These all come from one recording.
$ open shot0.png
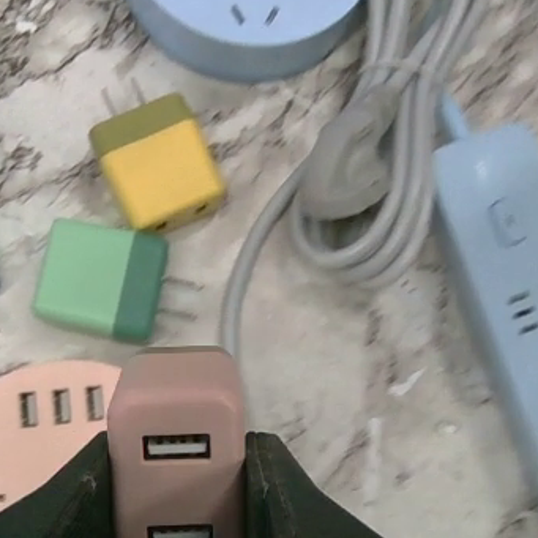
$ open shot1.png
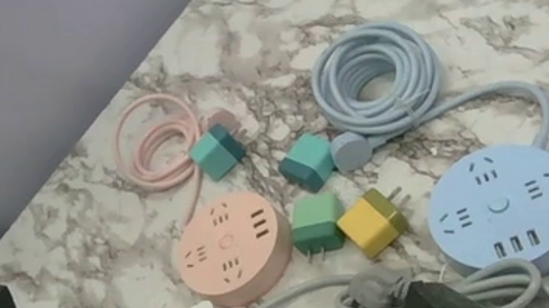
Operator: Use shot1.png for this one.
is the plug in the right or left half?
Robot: right
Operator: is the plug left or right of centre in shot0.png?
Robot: left
